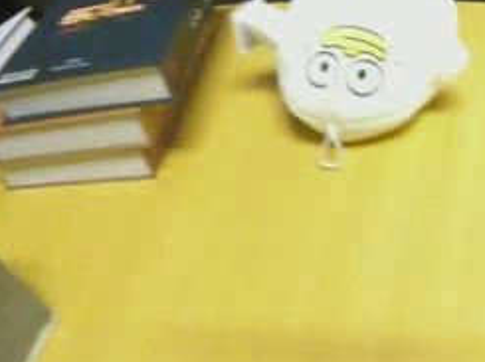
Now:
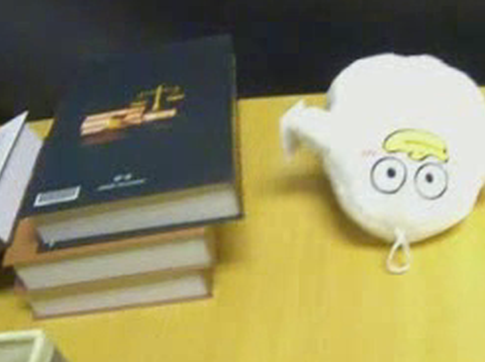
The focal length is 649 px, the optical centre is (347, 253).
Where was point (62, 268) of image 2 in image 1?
[21, 141]
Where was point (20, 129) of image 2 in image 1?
[20, 22]
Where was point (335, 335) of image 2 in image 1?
[245, 224]
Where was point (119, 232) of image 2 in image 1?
[66, 110]
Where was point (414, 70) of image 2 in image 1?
out of view
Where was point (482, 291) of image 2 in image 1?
[403, 197]
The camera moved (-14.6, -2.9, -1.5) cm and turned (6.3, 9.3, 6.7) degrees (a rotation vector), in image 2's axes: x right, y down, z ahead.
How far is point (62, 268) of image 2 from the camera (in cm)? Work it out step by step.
Same point in image 1: (21, 141)
Lens distortion: too large to triangulate
Depth ≈ 47.8 cm
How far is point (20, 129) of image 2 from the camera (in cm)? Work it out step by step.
Same point in image 1: (20, 22)
Lens distortion: too large to triangulate
Depth ≈ 55.6 cm
